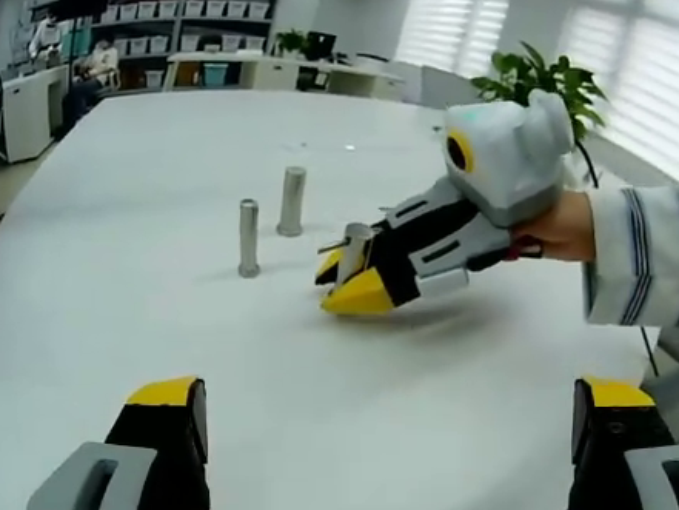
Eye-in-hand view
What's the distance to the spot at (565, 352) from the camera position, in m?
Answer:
0.235 m
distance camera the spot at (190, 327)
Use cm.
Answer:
20.8 cm
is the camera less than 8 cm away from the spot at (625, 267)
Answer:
nope
